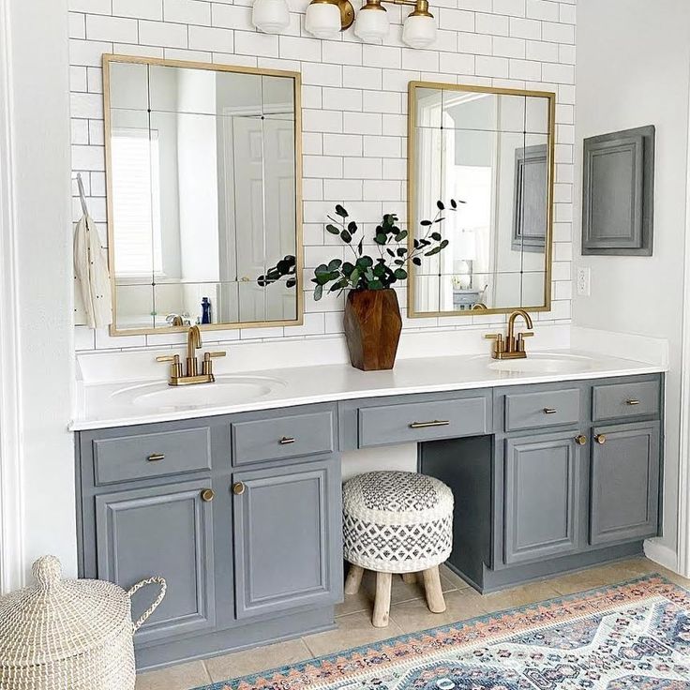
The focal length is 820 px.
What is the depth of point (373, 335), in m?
3.205
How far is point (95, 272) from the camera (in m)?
2.723
